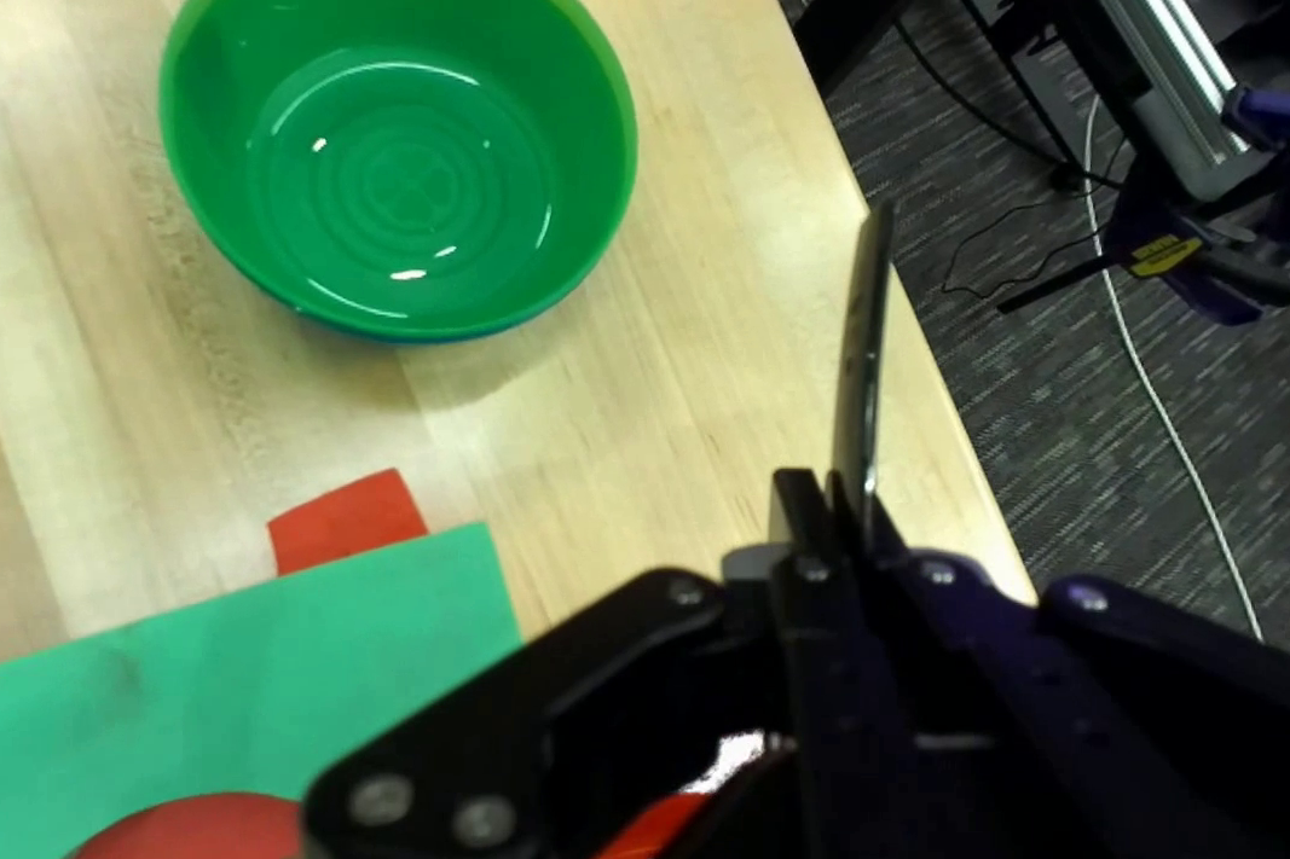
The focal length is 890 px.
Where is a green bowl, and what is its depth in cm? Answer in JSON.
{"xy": [400, 134], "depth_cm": 27.7}
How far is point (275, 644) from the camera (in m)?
0.18
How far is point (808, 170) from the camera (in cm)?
33.4
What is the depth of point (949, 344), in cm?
158.7
